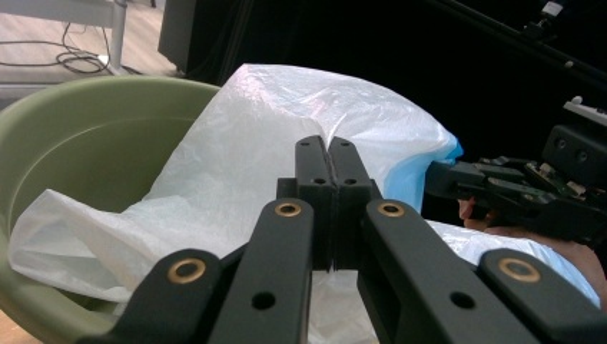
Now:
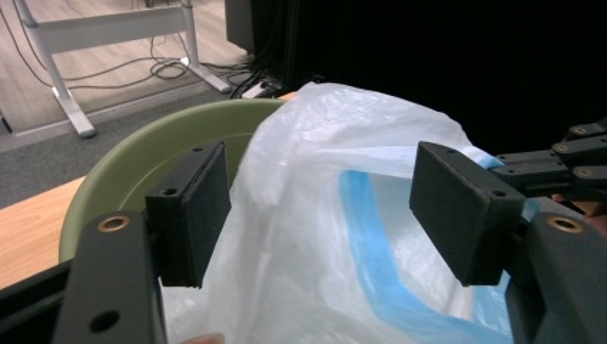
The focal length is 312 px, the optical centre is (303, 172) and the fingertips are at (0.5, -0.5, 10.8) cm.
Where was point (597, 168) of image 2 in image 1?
[502, 181]
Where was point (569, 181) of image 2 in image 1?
[484, 186]
